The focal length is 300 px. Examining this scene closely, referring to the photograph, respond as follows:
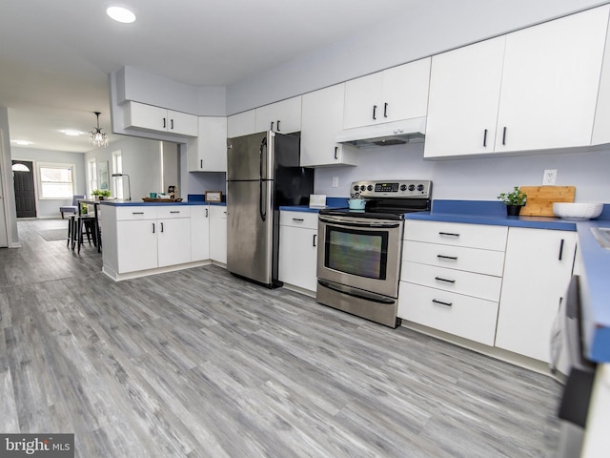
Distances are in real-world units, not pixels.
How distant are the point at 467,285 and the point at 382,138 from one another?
1332 mm

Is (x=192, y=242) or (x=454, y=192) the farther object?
(x=192, y=242)

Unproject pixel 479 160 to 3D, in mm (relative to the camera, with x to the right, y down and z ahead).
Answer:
(1338, -522, 2279)

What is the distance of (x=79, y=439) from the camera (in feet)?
3.93

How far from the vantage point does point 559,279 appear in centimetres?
162

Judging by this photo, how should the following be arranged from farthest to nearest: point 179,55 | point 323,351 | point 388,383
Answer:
point 179,55
point 323,351
point 388,383

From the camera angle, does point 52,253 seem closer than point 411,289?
No

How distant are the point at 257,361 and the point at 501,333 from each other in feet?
4.89

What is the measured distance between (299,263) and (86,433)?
1.99 metres

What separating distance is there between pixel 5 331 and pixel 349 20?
3439 millimetres

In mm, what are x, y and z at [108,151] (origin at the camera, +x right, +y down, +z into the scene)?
(-5787, -2284, 8758)

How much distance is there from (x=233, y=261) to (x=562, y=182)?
9.94 ft

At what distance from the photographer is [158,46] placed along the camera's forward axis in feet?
9.43

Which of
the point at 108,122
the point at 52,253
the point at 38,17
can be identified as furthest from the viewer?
the point at 108,122

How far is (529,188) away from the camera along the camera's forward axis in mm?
2064

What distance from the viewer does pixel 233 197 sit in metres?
3.43

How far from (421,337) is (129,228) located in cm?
311

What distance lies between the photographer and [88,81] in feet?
12.7

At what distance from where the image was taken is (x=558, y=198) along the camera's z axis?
6.48ft

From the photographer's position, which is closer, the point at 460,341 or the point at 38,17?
the point at 460,341

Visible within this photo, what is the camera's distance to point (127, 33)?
2646 millimetres

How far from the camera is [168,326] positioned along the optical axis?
2.21m

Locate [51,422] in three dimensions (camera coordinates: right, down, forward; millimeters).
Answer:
(-1089, 831, 1282)
